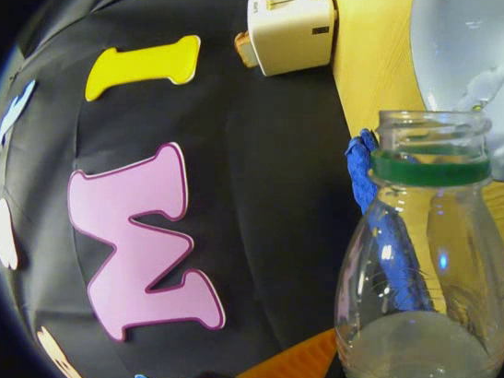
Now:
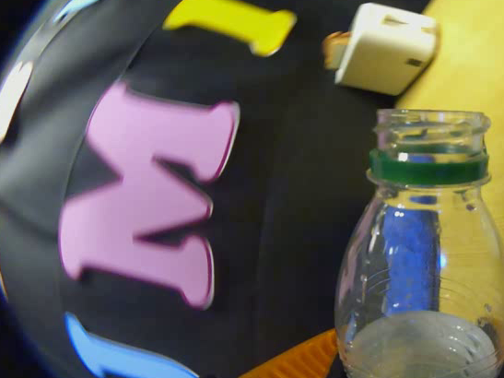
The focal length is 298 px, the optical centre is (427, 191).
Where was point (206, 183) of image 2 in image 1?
[180, 220]
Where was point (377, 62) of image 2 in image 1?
[284, 45]
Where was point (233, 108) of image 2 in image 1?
[174, 146]
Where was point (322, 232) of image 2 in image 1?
[297, 224]
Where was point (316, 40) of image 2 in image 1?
[229, 46]
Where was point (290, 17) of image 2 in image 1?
[194, 40]
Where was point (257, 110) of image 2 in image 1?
[198, 134]
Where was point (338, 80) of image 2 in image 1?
[264, 73]
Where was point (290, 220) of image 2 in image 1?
[264, 224]
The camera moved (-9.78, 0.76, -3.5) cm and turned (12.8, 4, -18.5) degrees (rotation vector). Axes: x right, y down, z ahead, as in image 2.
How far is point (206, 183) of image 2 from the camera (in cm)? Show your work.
Match in image 1: (180, 220)
Lens distortion: too large to triangulate
Depth by eye ≈ 35.3 cm
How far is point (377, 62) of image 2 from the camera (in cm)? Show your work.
Match in image 1: (284, 45)
Lens distortion: too large to triangulate
Depth by eye ≈ 49.7 cm
